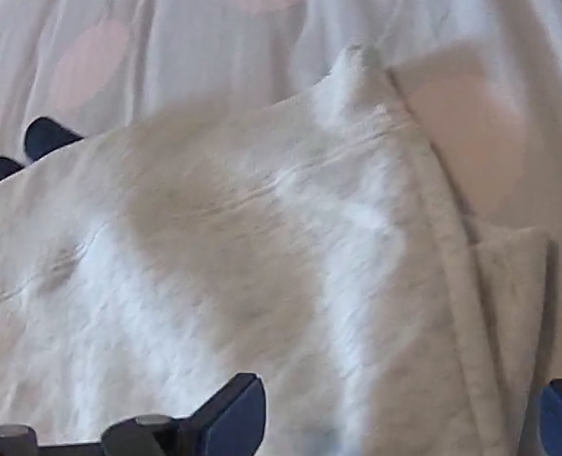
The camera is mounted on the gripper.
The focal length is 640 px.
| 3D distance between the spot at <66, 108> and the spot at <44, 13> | 0.14 m |
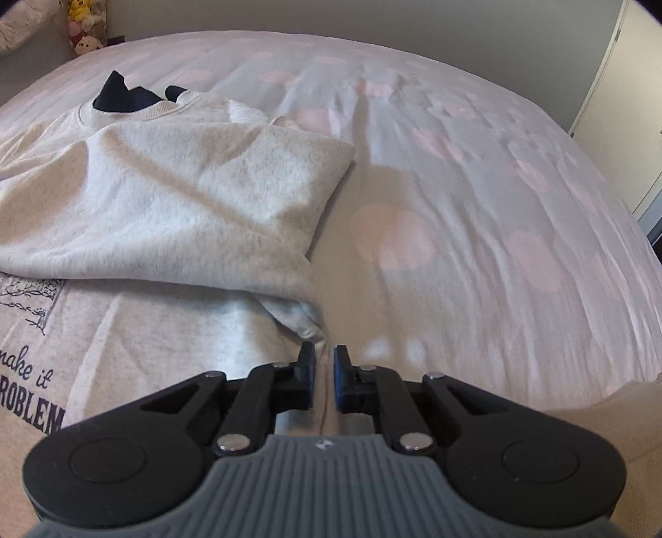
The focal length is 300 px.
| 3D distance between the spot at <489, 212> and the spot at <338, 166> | 0.16 m |
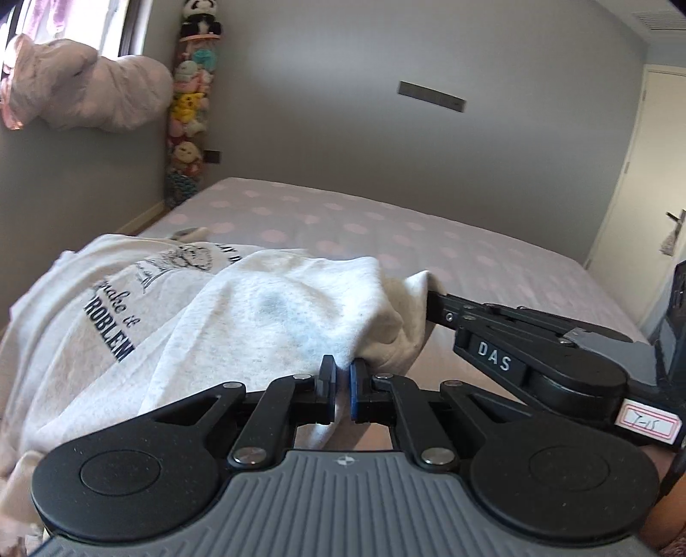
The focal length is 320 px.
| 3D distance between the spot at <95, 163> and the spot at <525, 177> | 2.56 m |
